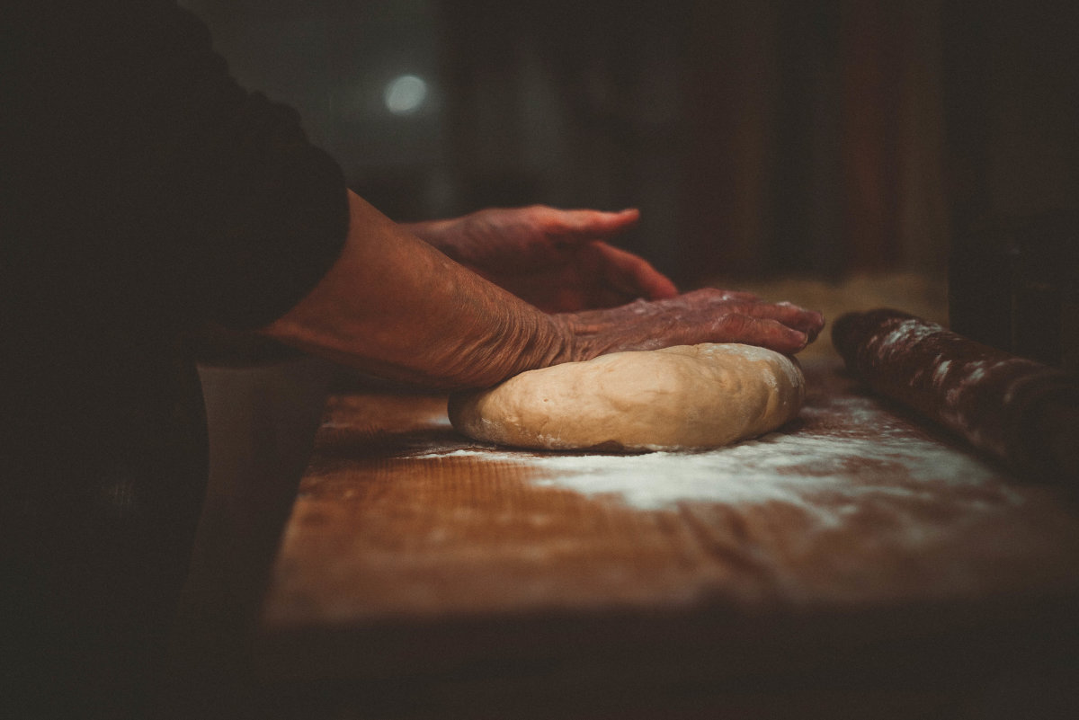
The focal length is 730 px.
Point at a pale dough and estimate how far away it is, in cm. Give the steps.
Pixel: (640, 401)
Edge pixels: (452, 417), (802, 385)
Span in pixels = sqrt((802 - 452)^2 + (417 - 385)^2) = 351 px
Real span ≈ 24.0 cm
Distance = focal length * real span / span in pixels = 730 * 24.0 / 351 = 49.9 cm
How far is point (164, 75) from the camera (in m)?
0.398
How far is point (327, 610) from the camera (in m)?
0.312
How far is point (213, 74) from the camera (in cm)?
41.2
